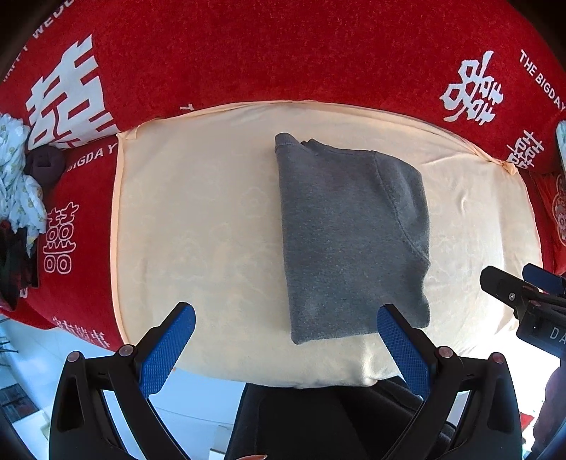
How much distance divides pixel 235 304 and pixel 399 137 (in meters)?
0.419

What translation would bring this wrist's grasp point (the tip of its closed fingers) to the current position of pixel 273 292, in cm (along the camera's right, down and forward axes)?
(-1.5, 3.9, 16.5)

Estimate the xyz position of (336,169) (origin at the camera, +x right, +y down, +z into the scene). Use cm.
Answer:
(7.2, -9.7, 28.5)

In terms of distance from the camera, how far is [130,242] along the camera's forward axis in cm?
32.0

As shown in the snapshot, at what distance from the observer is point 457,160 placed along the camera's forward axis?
1.125 ft

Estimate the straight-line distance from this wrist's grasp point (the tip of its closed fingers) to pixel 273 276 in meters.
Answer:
0.170

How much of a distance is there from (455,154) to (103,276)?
76.9 centimetres

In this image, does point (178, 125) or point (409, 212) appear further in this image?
point (178, 125)

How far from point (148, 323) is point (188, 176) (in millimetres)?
267

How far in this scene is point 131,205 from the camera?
33.4 centimetres

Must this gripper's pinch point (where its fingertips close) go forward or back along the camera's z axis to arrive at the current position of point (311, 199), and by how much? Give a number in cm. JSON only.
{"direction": "forward", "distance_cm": 13.6}

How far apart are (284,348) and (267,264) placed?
0.414ft

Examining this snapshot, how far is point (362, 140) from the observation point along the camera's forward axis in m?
0.346

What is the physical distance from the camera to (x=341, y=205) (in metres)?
0.265

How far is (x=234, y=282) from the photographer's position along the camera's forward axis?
11.84 inches

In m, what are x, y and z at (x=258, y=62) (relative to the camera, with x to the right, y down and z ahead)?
(-0.039, -0.273, 0.253)

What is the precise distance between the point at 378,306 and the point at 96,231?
506 mm

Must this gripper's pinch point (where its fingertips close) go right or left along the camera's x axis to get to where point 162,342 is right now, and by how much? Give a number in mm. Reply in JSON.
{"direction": "left", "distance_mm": 53}

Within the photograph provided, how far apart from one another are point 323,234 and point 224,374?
0.881ft

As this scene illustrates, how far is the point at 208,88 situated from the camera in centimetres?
30.0

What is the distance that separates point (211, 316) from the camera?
29.5 centimetres

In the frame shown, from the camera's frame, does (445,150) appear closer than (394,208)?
No

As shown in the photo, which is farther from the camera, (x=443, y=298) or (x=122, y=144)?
(x=122, y=144)

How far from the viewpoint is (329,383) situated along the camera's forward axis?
300 millimetres

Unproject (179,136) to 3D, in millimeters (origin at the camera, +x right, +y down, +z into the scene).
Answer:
(-208, -207, 365)
